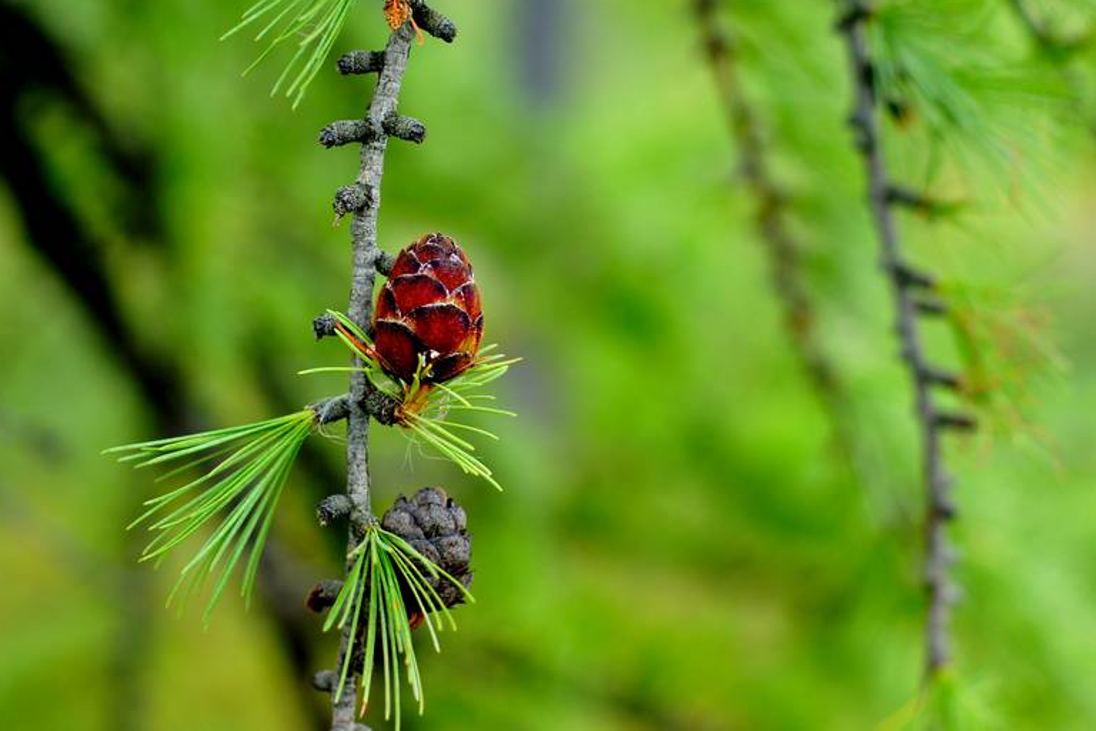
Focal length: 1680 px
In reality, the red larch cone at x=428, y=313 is 0.014 m wide.
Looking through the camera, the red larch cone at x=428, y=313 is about 0.215 m away.
